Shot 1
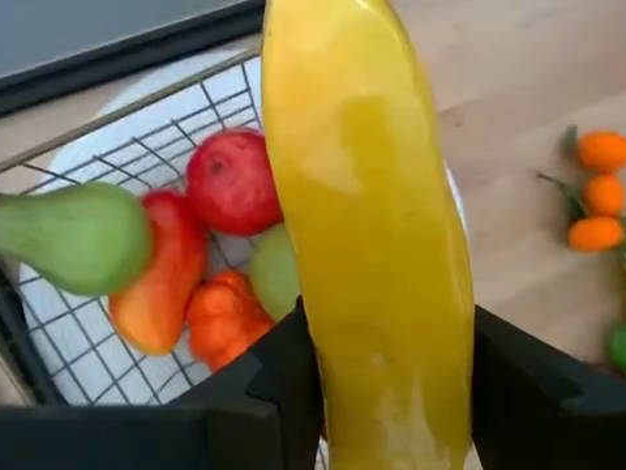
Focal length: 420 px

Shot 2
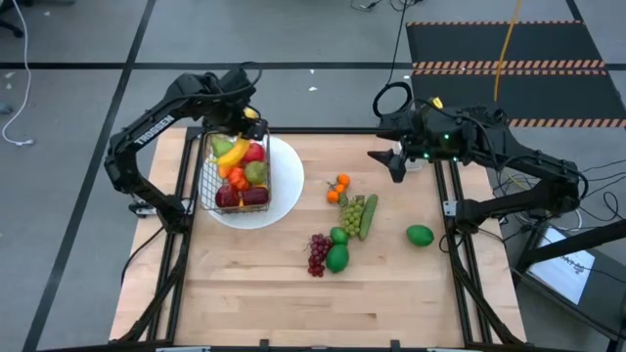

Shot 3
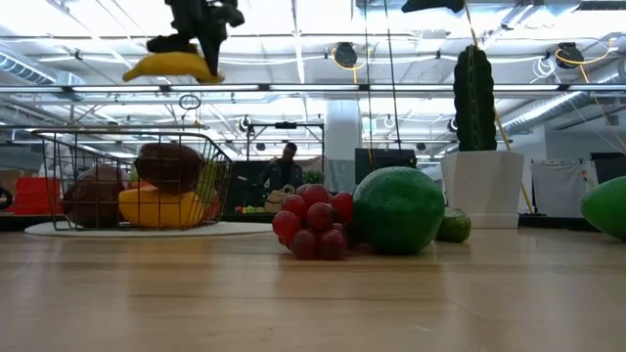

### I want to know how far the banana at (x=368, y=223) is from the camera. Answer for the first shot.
7.0 cm

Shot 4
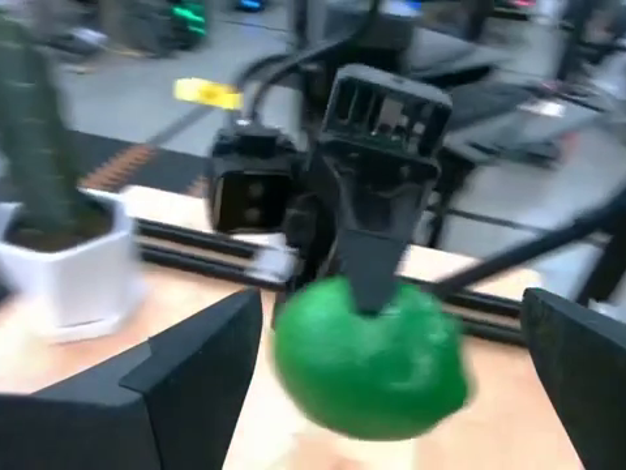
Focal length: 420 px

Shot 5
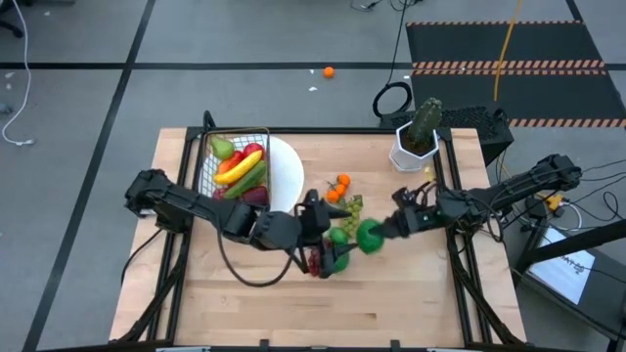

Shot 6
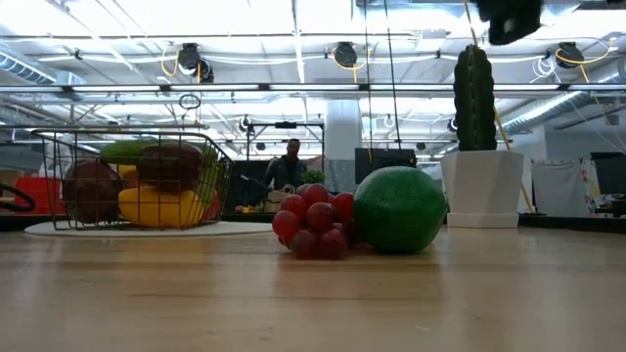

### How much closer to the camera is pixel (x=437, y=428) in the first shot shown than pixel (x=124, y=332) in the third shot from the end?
46.5 cm

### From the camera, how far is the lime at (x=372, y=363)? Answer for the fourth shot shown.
14.7 cm

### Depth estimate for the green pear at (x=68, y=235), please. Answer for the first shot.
24.8 cm

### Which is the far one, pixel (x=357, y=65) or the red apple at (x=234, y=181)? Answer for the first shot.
the red apple at (x=234, y=181)

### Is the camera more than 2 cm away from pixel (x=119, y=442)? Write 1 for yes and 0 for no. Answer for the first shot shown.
1

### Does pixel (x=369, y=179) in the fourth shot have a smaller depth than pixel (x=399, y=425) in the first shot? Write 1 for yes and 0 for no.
0

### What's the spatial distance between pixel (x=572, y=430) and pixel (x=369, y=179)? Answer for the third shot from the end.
13.4 cm

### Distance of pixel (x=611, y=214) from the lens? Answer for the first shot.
35.5 cm

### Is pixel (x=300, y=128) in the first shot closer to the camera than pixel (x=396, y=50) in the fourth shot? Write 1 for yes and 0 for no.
1

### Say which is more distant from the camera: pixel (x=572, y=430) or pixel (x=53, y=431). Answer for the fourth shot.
pixel (x=572, y=430)

